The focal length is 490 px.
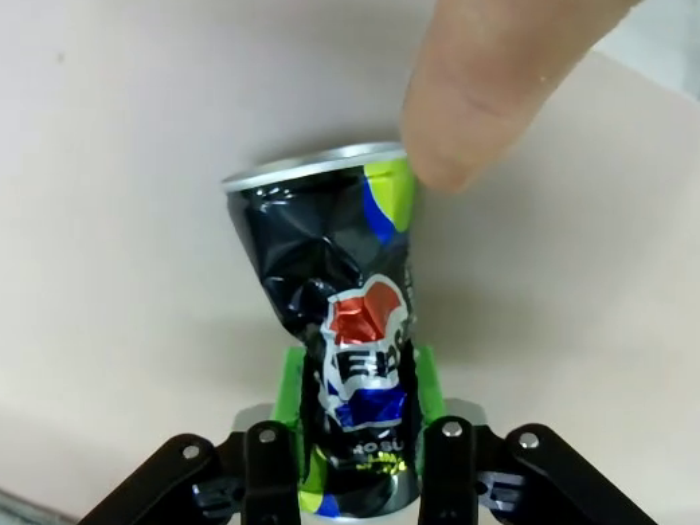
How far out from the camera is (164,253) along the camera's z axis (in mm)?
162

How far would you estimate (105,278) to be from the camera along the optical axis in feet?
0.538

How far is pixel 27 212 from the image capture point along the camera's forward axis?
0.157 metres

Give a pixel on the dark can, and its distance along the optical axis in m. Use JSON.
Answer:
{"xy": [321, 254], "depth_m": 0.110}

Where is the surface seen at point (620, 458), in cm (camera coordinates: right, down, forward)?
(12.5, 9.0, 19.1)

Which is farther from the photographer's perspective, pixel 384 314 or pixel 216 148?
pixel 216 148

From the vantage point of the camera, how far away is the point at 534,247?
0.163 metres

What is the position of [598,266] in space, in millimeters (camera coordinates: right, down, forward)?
(91, 2, 165)

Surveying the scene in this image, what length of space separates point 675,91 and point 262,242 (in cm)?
15.8

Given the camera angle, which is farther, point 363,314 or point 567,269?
point 567,269

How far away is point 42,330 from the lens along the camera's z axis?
170 millimetres

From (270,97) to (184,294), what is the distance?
0.242 ft

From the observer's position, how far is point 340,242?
0.110 meters

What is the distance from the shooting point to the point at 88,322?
16.9 centimetres

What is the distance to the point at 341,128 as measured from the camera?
5.95 inches

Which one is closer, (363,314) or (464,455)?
(464,455)

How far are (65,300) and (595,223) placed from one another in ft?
0.650

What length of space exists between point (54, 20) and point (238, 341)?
0.444 feet
